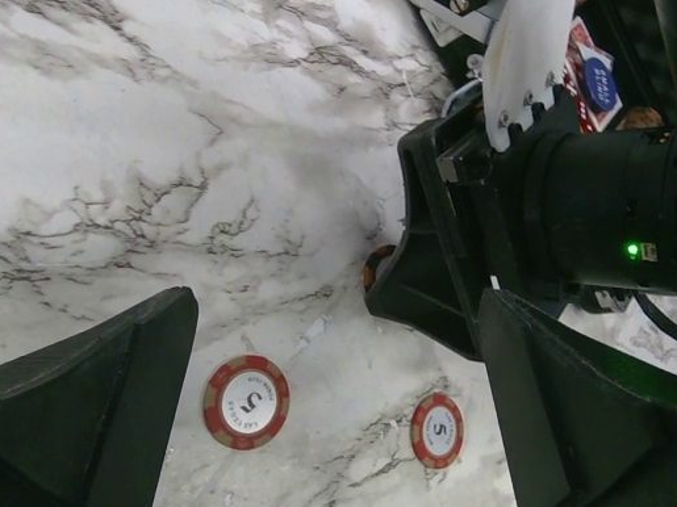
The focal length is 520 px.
[request] How wide is the stray poker chip located at (247, 394) from the gripper's point of view, in centimetres? Leave out the unit.
[reply] 4
